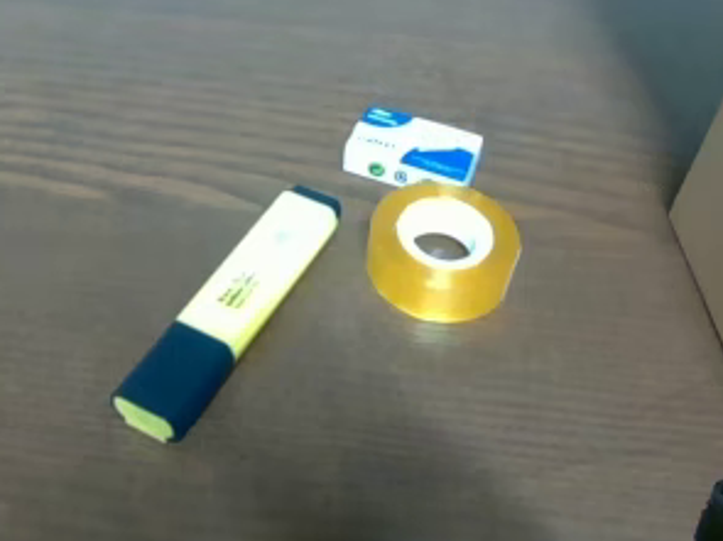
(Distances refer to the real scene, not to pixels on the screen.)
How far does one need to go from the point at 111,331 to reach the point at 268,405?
0.204 feet

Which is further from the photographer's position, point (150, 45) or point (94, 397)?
point (150, 45)

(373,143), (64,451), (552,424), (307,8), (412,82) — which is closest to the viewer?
(64,451)

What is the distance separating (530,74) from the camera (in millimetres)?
403

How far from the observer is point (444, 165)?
32.6cm

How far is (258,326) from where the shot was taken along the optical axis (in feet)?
0.88

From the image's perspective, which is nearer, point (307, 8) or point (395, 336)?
point (395, 336)

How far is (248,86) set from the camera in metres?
0.37

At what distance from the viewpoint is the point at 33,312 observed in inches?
10.86

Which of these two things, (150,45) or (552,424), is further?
(150,45)

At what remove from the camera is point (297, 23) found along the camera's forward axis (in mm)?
416

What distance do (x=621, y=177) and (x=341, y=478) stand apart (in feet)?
0.64

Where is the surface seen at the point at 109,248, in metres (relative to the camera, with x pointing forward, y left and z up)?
(0.299, 0.096, 0.008)

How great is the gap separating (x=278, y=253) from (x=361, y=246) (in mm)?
40

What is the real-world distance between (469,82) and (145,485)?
25.1cm

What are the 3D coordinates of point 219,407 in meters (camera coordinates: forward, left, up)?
(0.258, 0.046, -0.044)

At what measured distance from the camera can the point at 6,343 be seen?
0.873 ft

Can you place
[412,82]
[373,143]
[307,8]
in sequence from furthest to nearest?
[307,8] > [412,82] > [373,143]

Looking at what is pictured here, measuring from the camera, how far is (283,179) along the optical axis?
1.095 feet

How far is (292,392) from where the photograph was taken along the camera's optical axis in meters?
0.27

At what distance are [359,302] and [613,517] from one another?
110mm

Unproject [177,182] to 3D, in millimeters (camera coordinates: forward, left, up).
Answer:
(327, 77, 37)

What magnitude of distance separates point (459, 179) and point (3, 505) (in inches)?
7.95
